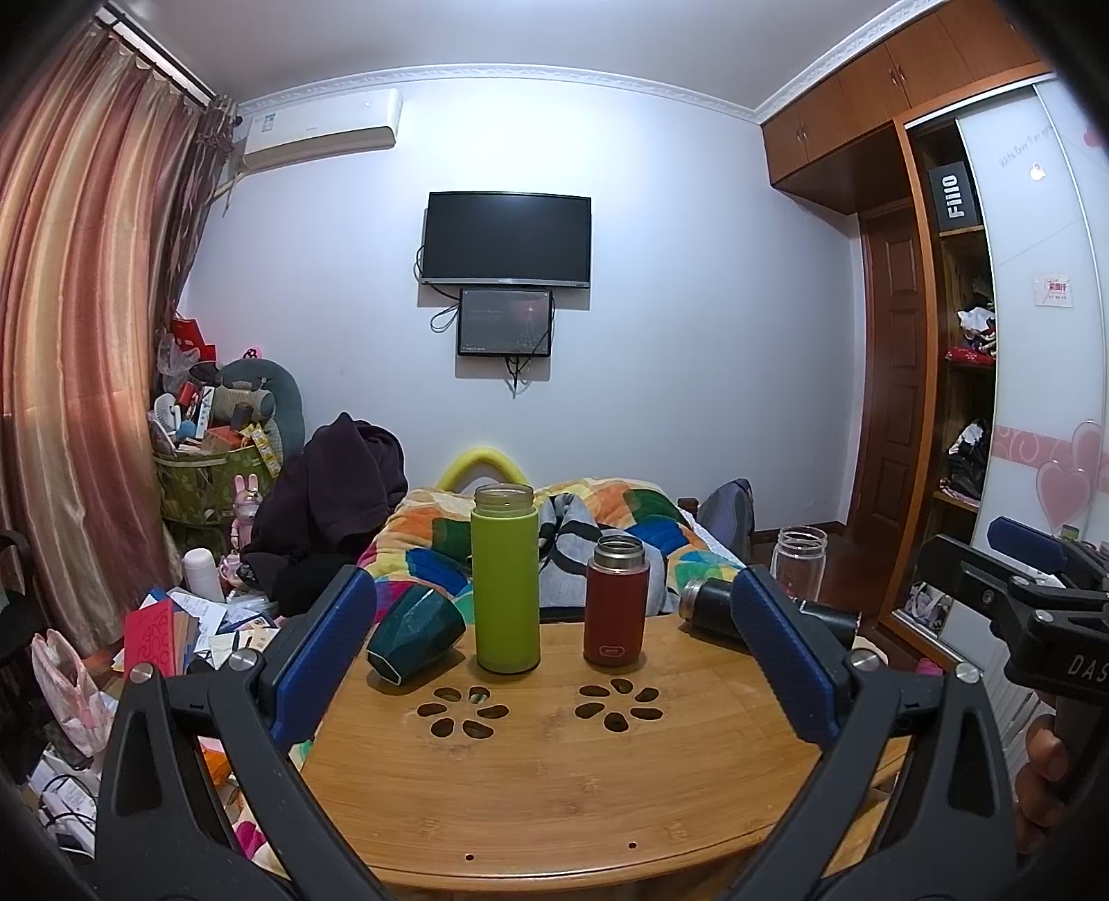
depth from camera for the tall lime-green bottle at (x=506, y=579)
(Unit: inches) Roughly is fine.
The depth is 14 in.
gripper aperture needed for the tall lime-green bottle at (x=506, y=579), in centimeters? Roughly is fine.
Approximately 6 cm.
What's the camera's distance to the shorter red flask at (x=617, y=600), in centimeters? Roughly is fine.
38 cm or so.
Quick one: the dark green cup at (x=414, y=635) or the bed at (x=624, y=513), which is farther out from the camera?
The bed is the farther one.
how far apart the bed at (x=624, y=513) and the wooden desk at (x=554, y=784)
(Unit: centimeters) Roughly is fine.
~87 cm
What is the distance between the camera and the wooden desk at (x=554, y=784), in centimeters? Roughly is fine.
I'd estimate 23 cm.
